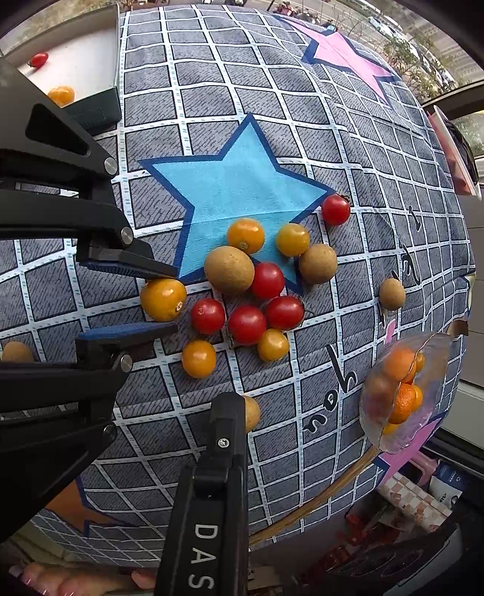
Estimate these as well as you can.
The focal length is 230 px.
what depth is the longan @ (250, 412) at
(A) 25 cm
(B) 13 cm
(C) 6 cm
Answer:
(B) 13 cm
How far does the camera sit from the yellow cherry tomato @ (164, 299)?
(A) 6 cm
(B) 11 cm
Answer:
(B) 11 cm
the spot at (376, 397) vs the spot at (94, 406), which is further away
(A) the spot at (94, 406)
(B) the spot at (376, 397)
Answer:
(B) the spot at (376, 397)
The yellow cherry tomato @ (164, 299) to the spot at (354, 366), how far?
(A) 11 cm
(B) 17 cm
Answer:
(B) 17 cm
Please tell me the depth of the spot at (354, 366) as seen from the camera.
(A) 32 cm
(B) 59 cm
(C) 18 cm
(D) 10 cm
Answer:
(C) 18 cm
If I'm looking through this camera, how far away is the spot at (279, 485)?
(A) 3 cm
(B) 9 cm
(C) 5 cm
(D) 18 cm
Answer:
(D) 18 cm
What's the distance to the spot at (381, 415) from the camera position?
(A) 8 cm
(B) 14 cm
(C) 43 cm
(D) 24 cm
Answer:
(B) 14 cm
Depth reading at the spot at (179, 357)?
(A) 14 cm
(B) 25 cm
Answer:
(A) 14 cm
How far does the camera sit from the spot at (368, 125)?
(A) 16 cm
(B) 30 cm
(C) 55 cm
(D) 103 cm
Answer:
(A) 16 cm
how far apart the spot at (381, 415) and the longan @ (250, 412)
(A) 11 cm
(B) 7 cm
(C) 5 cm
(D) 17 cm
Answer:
(A) 11 cm
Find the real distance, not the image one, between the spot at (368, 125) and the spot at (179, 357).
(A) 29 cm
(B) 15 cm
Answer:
(A) 29 cm
